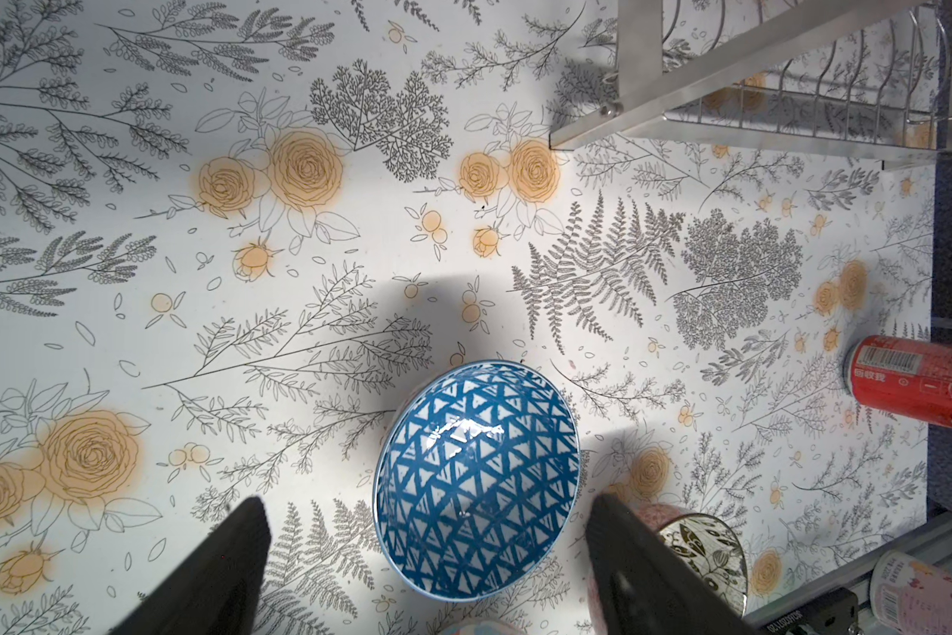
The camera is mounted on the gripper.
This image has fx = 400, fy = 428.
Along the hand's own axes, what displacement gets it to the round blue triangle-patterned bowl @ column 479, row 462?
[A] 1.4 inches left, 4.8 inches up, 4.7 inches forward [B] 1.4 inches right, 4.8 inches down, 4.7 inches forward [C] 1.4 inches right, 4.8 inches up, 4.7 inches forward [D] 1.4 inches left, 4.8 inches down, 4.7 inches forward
[B]
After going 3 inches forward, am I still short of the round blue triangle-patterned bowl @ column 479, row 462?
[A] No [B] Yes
[B]
